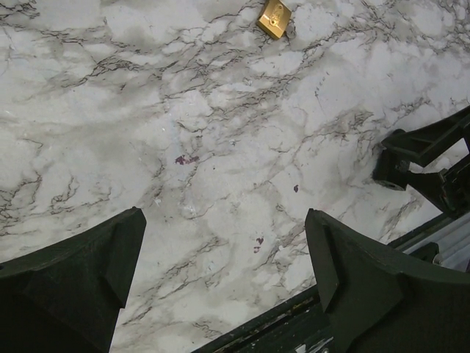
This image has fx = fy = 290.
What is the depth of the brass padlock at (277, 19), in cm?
33.0
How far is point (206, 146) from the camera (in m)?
0.305
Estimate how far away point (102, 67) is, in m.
0.253
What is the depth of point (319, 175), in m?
0.380
